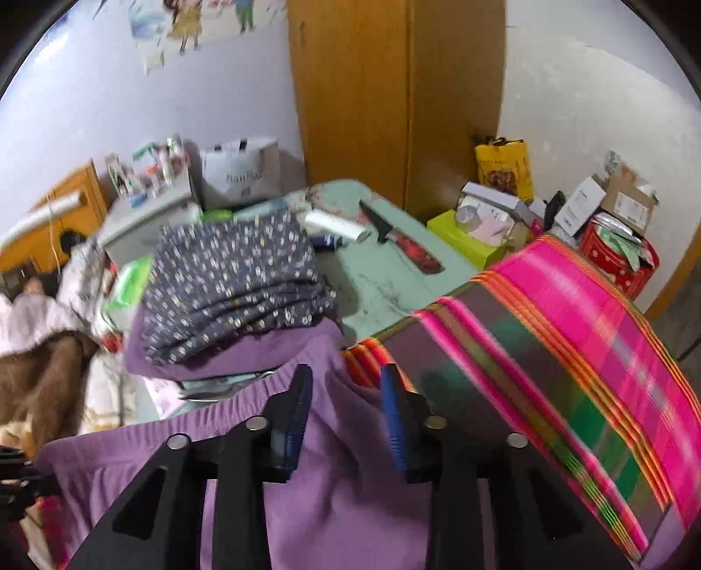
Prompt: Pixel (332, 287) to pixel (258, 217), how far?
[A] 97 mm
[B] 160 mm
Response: B

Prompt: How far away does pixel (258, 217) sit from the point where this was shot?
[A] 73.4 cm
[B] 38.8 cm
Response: B

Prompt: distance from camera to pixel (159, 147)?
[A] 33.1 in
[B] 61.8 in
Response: A

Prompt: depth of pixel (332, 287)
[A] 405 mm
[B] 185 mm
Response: A

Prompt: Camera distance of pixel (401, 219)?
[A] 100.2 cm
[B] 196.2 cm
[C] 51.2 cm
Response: C

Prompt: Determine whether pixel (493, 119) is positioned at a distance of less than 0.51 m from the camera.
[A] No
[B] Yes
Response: A

